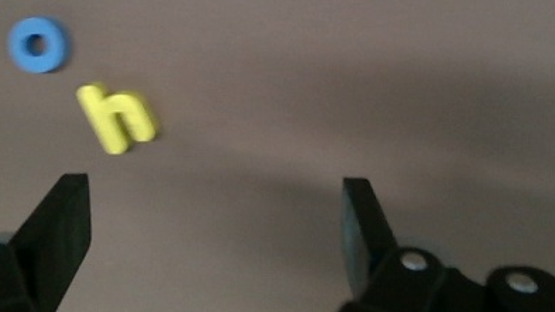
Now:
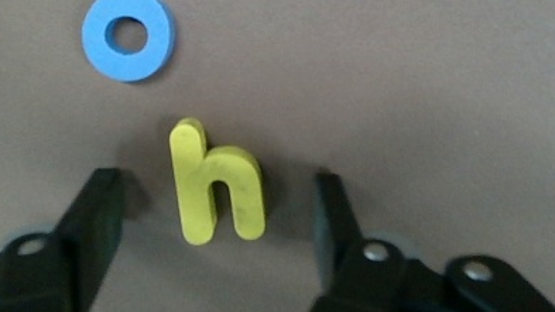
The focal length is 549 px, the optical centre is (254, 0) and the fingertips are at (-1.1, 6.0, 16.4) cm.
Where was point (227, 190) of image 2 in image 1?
[124, 116]
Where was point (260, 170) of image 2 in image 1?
[145, 100]
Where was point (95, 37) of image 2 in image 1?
[16, 51]
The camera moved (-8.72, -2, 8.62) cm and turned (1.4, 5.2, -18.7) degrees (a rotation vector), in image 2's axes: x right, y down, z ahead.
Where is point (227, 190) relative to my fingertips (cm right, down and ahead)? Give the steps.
In image 1: (124, 116)
Lens distortion: small
Without the rotation = (124, 116) rotated by (-1.4, -5.2, 18.7) degrees = (36, 76)
Disparity in x = 36 - 227 = -191 px
Pixels from centre = 36 - 254 = -218 px
Depth = (focal length · move right - pixels from centre · move ahead) / disparity = (549 · (-8.72) - (-218) · 8.62) / (-191) = (-4787.28 - (-1879.16)) / (-191) = -2908.12 / (-191) = 15.2 cm
Right of the camera = (x - centre x) · depth / focal length = (227 - 254) · 15.2 / 549 = -0.7 cm
Down from the camera = (y - centre y) · depth / focal length = (190 - 0) · 15.2 / 549 = 5.3 cm
Offset = (right, down, depth) - fingertips = (-0.7, 5.3, 15.2) - (-1.1, 6.0, 16.4) = (0.4, -0.7, -1.2) cm
If I closed now, would that point be between the fingertips? yes
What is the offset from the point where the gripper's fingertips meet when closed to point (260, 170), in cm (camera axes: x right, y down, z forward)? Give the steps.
In image 1: (145, 100)
Lens distortion: small
Without the rotation = (145, 100) rotated by (-1.4, -5.2, 18.7) degrees = (63, 67)
Disparity in x = 63 - 260 = -197 px
Pixels from centre = 63 - 254 = -191 px
Depth = (focal length · move right - pixels from centre · move ahead) / disparity = (549 · (-8.72) - (-191) · 8.62) / (-197) = (-4787.28 - (-1646.42)) / (-197) = -3140.86 / (-197) = 15.9 cm
Right of the camera = (x - centre x) · depth / focal length = (260 - 254) · 15.9 / 549 = 0.2 cm
Down from the camera = (y - centre y) · depth / focal length = (170 - 0) · 15.9 / 549 = 4.9 cm
Offset = (right, down, depth) - fingertips = (0.2, 4.9, 15.9) - (-1.1, 6.0, 16.4) = (1.3, -1.1, -0.5) cm
If I closed now, would that point be between the fingertips? maybe
